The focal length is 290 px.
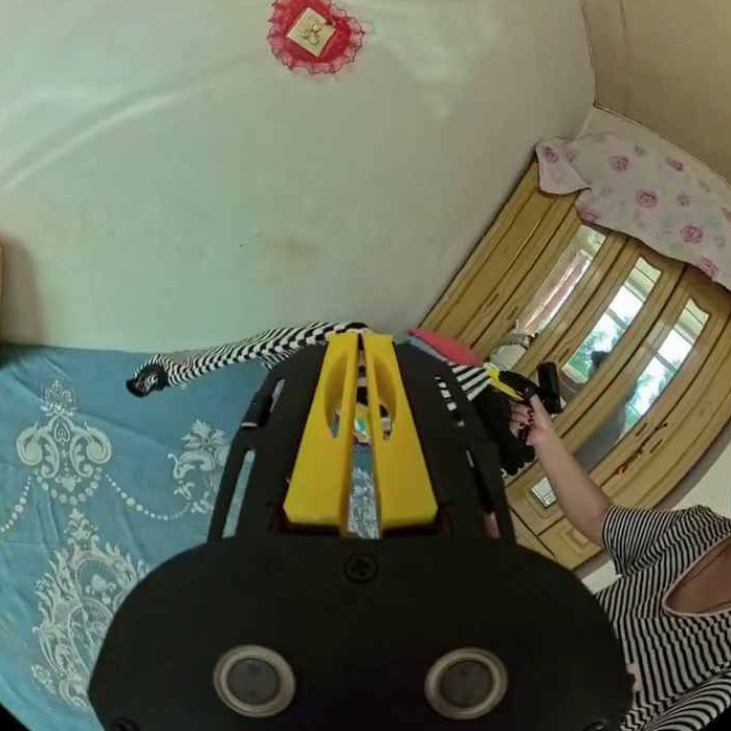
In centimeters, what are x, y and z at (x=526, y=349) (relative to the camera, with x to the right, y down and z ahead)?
(99.0, -8.9, 166.0)

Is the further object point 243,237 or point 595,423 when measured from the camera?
point 595,423

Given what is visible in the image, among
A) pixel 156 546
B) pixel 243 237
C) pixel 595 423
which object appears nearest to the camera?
pixel 156 546

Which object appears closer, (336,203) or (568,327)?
(336,203)

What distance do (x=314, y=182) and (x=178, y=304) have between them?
620mm

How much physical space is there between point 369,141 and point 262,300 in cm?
72.0

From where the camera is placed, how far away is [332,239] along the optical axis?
109.6 centimetres

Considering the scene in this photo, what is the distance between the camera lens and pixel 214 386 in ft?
3.208

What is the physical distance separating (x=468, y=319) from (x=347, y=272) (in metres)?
0.954

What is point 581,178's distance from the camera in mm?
1272

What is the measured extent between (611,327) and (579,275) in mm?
357

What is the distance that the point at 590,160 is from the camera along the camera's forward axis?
121.9cm

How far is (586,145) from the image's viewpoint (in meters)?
1.220

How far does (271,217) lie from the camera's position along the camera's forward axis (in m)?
0.871

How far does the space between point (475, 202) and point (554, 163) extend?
2.113 ft

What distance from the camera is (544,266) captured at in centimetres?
153.5

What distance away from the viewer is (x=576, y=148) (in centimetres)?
126.3

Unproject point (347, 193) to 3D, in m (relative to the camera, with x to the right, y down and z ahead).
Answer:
(-0.067, -0.640, 0.983)

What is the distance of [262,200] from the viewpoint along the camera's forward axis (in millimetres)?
809

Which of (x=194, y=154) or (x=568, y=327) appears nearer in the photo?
(x=194, y=154)

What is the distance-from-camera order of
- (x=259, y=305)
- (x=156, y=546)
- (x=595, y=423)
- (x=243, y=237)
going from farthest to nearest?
(x=595, y=423) > (x=259, y=305) > (x=243, y=237) > (x=156, y=546)

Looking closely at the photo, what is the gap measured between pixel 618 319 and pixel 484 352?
867 mm

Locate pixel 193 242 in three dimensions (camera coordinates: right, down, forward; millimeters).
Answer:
(-527, -368, 757)
